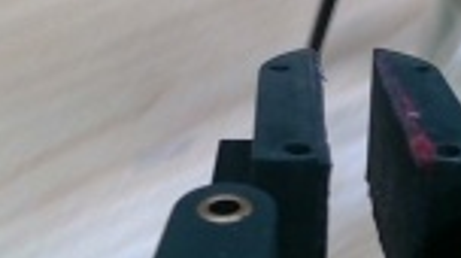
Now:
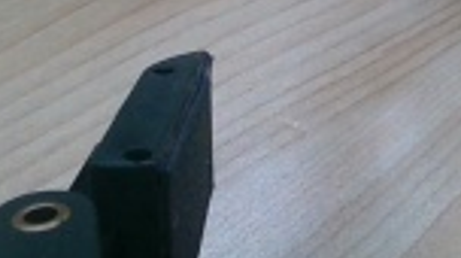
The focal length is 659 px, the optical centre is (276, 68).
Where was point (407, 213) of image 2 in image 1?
out of view
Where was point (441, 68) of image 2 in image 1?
out of view
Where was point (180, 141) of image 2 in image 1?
on the gripper
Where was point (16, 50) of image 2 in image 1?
out of view
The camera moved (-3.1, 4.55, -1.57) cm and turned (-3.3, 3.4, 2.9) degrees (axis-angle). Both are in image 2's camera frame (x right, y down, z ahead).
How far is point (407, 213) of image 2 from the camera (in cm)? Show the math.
Same point in image 1: out of view, so can't triangulate
Depth by eye ≈ 14.8 cm
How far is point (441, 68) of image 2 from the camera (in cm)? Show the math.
Same point in image 1: out of view, so can't triangulate
Depth by eye ≈ 18.1 cm
